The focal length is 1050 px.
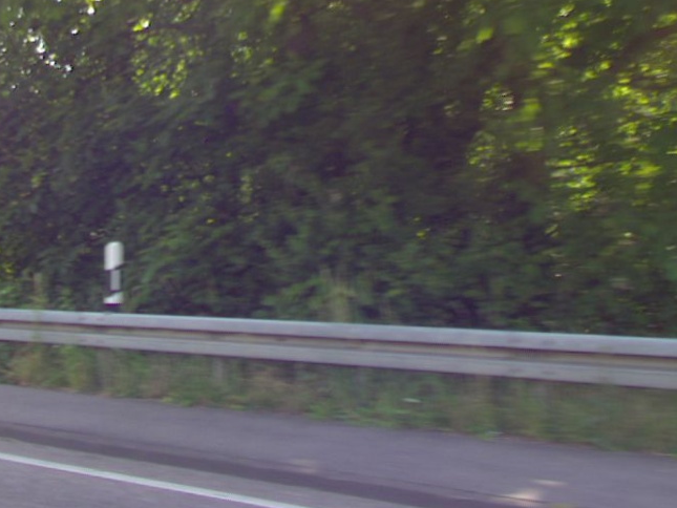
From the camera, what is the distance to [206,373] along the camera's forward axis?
871cm

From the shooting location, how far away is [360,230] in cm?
939

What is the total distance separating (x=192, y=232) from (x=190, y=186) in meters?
0.77

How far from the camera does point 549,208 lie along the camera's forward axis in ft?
32.7

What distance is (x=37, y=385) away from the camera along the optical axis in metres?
9.53

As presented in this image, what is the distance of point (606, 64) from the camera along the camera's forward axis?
32.6ft

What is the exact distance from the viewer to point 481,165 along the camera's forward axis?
32.3ft

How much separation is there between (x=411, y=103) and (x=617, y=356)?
292 centimetres

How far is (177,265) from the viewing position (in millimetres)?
10809

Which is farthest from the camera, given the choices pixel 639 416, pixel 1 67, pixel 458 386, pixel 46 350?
pixel 1 67

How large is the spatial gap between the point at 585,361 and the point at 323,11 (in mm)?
4294

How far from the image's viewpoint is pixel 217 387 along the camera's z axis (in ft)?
28.4

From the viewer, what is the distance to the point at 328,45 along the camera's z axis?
9189 millimetres

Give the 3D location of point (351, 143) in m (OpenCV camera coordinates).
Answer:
(0.09, -0.98, 9.82)

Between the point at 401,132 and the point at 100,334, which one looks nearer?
the point at 100,334

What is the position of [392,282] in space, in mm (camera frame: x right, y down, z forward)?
(428, 239, 9503)

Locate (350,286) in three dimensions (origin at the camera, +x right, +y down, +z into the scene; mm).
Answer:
(70, 255, 8994)

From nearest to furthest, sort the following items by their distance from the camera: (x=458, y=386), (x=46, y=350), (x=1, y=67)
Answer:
(x=458, y=386), (x=46, y=350), (x=1, y=67)

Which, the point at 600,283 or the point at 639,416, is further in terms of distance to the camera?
the point at 600,283

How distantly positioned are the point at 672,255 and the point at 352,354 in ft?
8.18

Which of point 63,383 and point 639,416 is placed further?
point 63,383

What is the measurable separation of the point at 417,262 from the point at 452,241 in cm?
40

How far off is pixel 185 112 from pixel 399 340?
316 centimetres
